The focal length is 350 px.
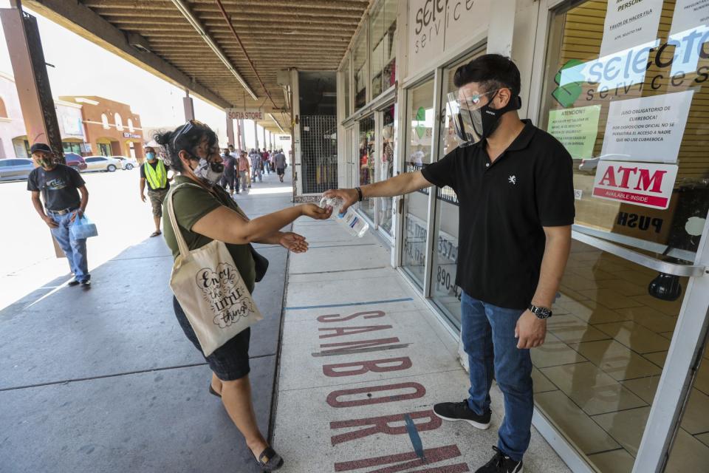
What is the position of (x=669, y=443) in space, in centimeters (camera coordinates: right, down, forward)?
(119, 78, 132)

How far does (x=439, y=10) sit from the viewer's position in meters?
2.97

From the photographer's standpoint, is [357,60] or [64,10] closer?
[64,10]

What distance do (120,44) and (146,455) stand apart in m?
6.89

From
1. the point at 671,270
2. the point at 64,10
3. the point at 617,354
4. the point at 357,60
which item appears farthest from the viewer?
the point at 357,60

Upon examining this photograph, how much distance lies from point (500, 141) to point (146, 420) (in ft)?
8.43

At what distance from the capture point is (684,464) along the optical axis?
67.8 inches

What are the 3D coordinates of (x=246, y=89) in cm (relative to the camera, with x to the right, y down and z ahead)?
(-387, -524, 1244)

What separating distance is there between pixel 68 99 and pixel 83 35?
3610 centimetres

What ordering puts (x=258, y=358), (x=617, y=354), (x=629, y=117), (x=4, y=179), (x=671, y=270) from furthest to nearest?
1. (x=4, y=179)
2. (x=258, y=358)
3. (x=617, y=354)
4. (x=629, y=117)
5. (x=671, y=270)

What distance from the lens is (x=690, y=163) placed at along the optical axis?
126 centimetres

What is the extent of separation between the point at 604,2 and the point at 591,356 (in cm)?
210

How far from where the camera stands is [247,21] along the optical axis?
19.1ft

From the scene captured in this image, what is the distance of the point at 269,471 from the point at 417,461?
0.78 metres

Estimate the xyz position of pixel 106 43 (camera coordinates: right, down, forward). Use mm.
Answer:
(-4230, -3297, 5938)

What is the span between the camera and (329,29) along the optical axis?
20.9 ft

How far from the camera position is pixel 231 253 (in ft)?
5.65

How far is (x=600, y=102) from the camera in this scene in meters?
1.60

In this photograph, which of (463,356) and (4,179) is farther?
(4,179)

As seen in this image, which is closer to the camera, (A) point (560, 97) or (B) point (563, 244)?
(B) point (563, 244)

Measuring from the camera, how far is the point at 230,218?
4.98 feet

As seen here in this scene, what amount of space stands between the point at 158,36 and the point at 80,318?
5551mm

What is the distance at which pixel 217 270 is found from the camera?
1612mm
